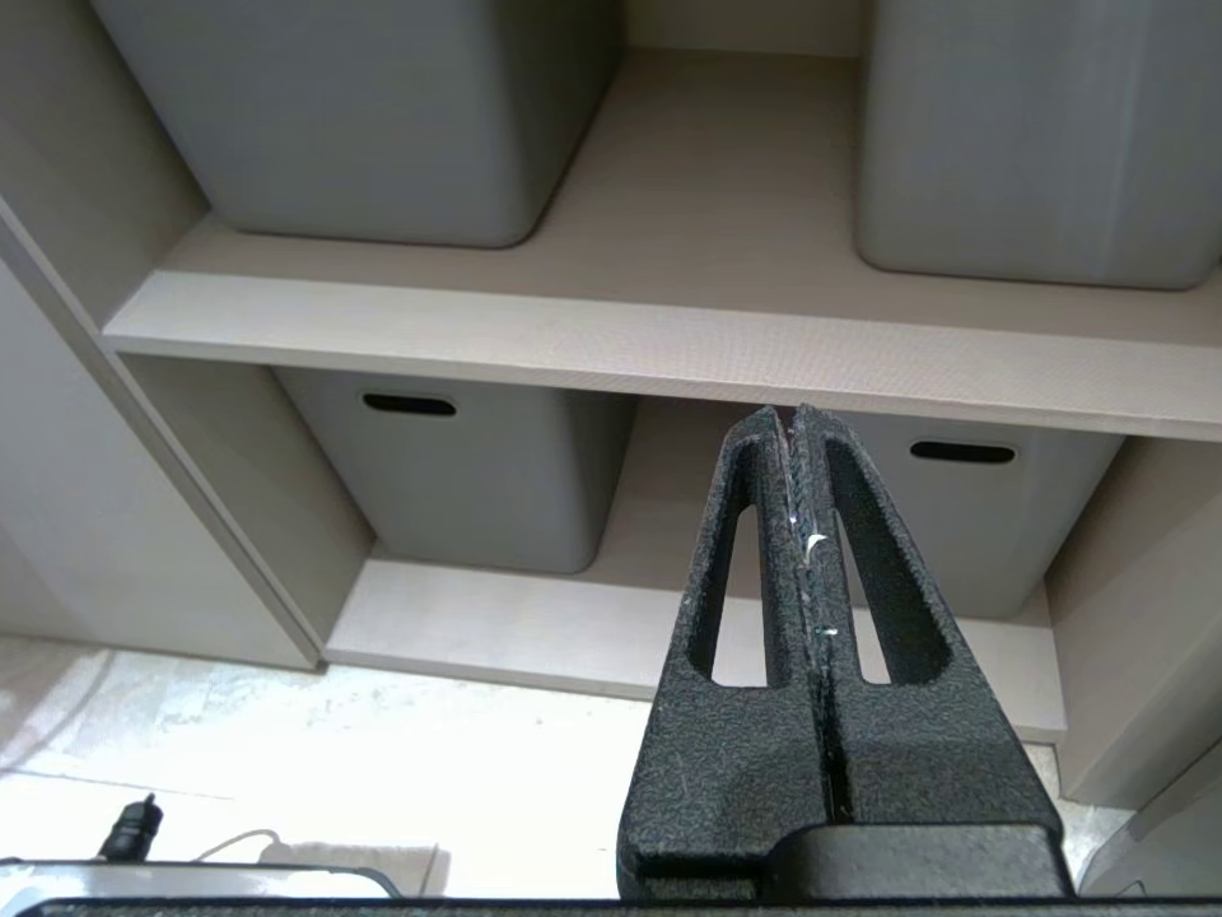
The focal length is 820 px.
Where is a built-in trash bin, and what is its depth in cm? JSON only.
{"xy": [374, 119], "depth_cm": 48.9}
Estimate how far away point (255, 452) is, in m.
0.66
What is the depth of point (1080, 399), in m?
0.47
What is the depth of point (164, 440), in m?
0.58
